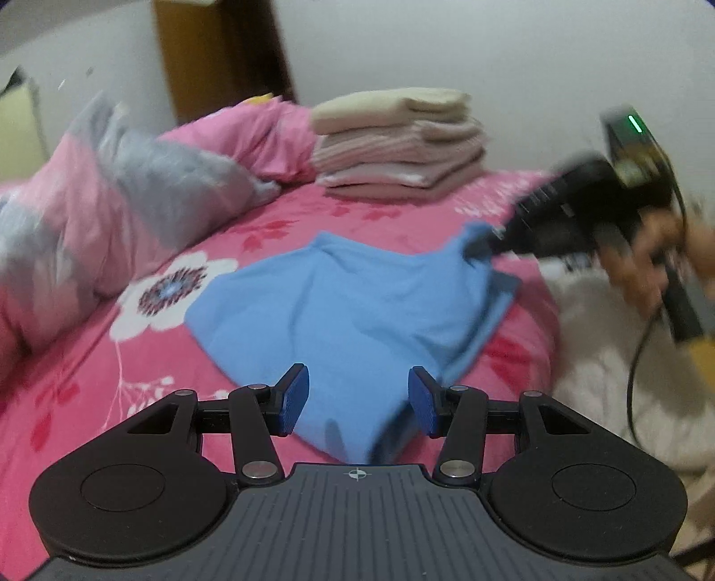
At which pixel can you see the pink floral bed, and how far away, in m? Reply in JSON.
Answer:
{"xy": [286, 215], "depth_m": 0.649}

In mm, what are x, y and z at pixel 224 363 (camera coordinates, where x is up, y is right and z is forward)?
(-61, -119, 275)

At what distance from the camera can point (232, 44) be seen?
205.4 cm

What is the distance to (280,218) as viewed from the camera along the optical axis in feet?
2.10

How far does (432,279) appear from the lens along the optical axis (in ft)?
0.95

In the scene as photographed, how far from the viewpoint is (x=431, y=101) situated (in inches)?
18.82

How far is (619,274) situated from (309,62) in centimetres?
209.5

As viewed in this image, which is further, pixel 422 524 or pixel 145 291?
pixel 145 291

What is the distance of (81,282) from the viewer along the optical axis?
16.20 inches

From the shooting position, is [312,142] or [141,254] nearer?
[141,254]

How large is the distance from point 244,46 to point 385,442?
302.2 cm

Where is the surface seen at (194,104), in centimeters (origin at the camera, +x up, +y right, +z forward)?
(133.8, -116.4, 188.8)

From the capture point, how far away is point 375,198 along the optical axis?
0.64 m

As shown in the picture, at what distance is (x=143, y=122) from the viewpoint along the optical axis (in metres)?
1.76

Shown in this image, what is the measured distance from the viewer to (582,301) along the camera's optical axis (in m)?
0.27

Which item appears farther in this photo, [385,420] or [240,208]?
[240,208]

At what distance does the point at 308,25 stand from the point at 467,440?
218.1 cm

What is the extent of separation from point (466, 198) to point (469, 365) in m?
0.36
